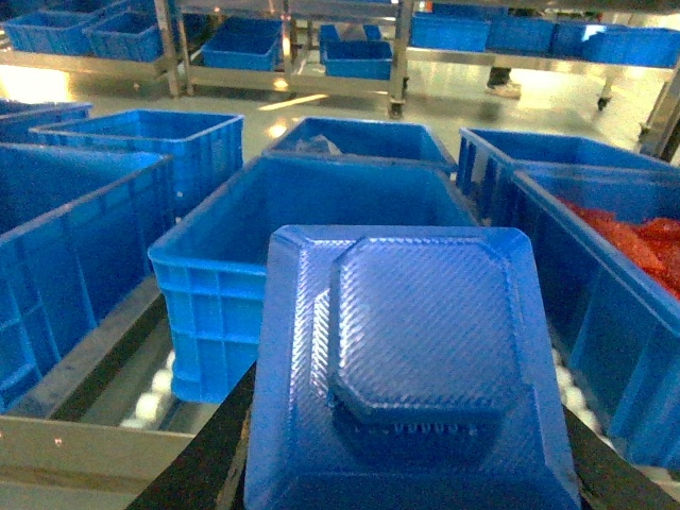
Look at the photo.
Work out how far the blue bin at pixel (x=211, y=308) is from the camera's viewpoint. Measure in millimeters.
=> 376
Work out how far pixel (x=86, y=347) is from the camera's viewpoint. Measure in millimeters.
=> 469
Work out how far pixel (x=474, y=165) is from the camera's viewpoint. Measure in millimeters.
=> 1009
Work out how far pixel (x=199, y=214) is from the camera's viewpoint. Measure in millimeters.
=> 462
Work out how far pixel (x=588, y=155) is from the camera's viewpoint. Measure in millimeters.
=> 1108
